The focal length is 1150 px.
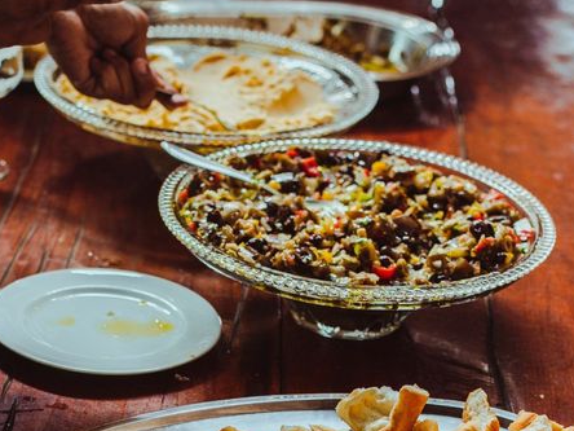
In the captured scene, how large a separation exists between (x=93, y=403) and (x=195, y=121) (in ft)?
2.16

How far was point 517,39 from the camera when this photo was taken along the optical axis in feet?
8.67

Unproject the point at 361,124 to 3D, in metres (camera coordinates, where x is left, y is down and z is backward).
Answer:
(-0.13, -0.16, -2.09)

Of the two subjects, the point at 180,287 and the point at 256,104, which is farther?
the point at 256,104

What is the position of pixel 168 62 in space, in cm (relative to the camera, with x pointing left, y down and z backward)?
(21, -27, -201)

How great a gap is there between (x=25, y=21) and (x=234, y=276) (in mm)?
410

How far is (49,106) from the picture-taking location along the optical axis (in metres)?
2.07

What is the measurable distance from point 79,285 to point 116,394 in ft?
0.68

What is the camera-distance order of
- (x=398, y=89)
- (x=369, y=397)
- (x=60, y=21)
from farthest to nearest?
1. (x=398, y=89)
2. (x=60, y=21)
3. (x=369, y=397)

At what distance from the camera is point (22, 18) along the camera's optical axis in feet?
4.52

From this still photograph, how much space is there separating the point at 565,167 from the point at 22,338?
1.05m

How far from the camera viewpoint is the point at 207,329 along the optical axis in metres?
1.34

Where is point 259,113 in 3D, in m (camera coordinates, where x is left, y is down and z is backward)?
(0.04, -0.16, -1.85)

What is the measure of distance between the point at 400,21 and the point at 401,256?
3.74ft

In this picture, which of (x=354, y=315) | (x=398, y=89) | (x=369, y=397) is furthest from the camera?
(x=398, y=89)

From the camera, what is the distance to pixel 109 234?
1635 millimetres

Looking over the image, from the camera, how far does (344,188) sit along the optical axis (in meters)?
1.53

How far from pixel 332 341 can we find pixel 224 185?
10.4 inches

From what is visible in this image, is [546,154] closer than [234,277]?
No

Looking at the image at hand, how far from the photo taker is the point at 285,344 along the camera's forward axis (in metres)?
1.38

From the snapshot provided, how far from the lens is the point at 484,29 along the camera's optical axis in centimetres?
270

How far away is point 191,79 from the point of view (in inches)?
77.6
